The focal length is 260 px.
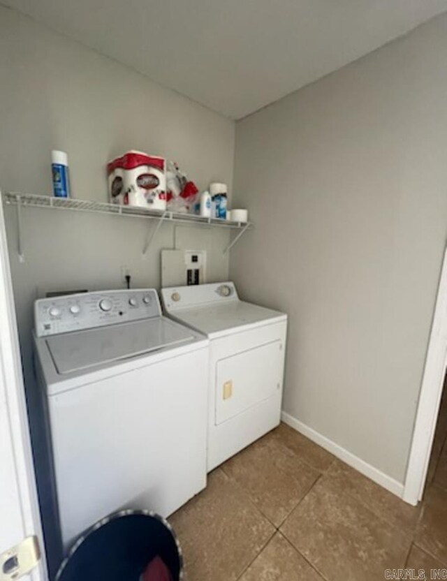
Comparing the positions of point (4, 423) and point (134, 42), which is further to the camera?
point (134, 42)

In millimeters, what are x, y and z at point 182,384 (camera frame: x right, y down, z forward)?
(-196, 450, 1268)

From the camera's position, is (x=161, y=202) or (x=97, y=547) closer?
(x=97, y=547)

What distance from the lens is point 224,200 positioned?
1.97m

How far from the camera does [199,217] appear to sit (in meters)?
1.78

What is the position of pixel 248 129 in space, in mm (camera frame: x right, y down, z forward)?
(207, -1309, 2150)

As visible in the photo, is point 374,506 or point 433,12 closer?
point 433,12

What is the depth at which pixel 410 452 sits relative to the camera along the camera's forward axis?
1.44 metres

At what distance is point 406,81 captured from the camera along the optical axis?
133 cm

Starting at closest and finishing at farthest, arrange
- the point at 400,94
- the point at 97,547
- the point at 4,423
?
the point at 4,423 < the point at 97,547 < the point at 400,94

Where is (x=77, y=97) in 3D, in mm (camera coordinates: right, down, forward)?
(-822, -1085, 1486)

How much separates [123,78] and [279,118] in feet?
3.49

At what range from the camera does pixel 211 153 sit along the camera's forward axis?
2.14m

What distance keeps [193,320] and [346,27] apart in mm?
1708

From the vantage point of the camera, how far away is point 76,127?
4.92 feet

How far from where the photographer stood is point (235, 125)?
88.8 inches

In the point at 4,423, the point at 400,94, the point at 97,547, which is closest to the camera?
the point at 4,423

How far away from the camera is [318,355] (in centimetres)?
183

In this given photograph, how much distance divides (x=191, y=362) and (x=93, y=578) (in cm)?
87

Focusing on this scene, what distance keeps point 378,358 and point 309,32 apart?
1.78 meters

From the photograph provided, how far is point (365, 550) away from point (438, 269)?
137cm

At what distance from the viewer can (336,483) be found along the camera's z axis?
1.58 meters

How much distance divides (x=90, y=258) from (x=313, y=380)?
5.60 feet
